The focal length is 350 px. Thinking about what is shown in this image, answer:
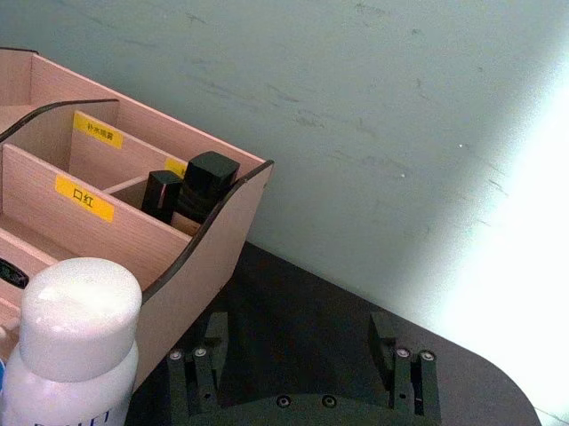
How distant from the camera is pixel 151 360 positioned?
240 mm

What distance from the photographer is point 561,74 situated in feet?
1.023

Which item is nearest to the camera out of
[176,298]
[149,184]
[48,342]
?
[48,342]

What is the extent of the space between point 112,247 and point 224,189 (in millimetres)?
90

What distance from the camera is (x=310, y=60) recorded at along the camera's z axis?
1.199 feet

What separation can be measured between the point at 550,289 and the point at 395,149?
0.230 meters

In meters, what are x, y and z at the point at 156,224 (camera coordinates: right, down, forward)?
(-0.083, 0.008, 0.229)

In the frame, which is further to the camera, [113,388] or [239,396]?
[239,396]

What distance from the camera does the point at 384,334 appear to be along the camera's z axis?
0.146 m

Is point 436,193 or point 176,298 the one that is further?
point 436,193

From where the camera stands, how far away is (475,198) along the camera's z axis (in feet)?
1.207

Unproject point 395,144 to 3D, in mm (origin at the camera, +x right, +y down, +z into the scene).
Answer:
(120, -74, 371)

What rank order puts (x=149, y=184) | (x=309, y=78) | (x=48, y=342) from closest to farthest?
(x=48, y=342), (x=149, y=184), (x=309, y=78)

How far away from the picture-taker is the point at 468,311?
1.349 ft

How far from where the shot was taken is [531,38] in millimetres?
308

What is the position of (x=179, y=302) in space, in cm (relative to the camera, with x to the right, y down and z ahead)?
(-7.0, 6.1, 23.7)

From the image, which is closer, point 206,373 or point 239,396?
point 206,373

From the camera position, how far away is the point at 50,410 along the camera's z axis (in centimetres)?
11.3

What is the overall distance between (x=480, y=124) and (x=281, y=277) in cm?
26.1

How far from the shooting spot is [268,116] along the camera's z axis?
0.399m

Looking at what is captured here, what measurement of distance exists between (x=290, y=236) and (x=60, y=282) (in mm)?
342

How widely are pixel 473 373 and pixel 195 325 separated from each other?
0.302 metres

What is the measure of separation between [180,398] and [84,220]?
0.580 feet
